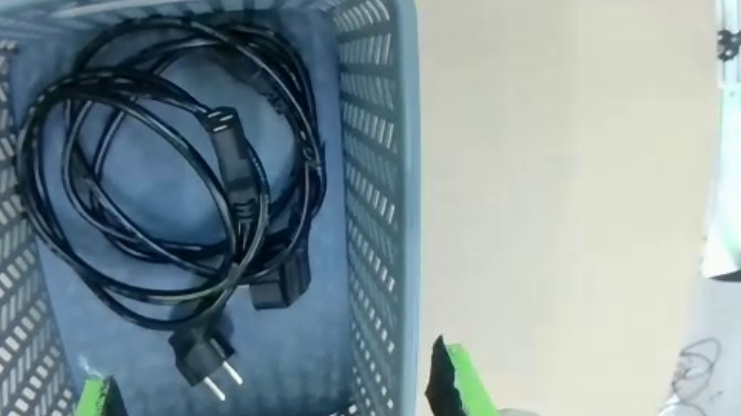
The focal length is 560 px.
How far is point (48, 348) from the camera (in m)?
0.345
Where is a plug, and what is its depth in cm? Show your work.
Pixel: (202, 350)
Opposite edges: (181, 371), (230, 357)
Size in pixels = sqrt((230 - 181)^2 + (371 - 357)^2) = 51 px
True size: about 3.5 cm
Depth = focal length * true size / size in pixels = 560 * 3.5 / 51 = 38.4 cm
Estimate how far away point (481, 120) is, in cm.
34.2
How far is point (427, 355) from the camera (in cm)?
40.0
